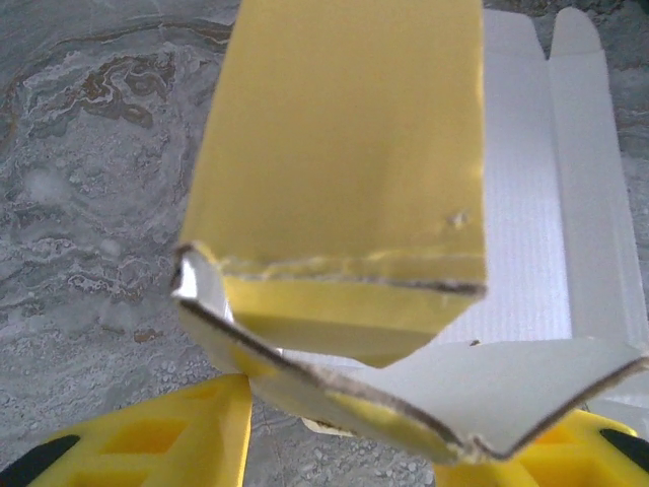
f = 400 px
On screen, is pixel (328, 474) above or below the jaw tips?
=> below
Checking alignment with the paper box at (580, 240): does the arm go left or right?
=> right
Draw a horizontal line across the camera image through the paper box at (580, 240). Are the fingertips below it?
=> yes
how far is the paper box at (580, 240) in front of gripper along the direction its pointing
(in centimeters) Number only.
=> 11
